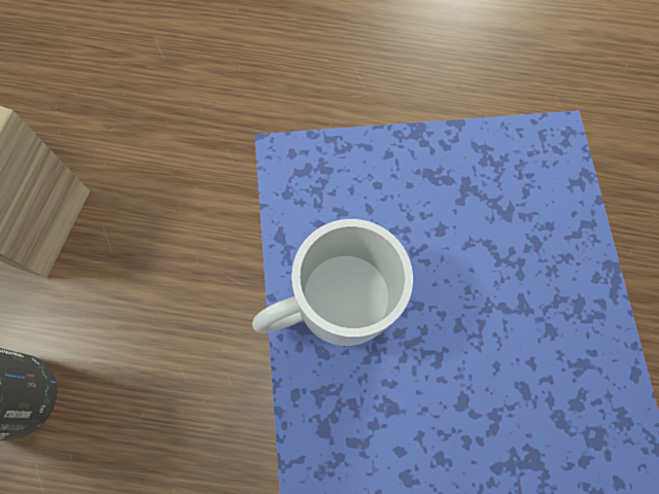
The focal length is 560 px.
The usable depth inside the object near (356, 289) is 6cm.
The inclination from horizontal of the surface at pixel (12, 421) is 90 deg.
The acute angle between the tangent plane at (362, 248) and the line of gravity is 3 deg.
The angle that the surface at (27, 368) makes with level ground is 90 deg.
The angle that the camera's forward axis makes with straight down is 17 deg.
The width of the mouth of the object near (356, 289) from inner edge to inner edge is 6cm.
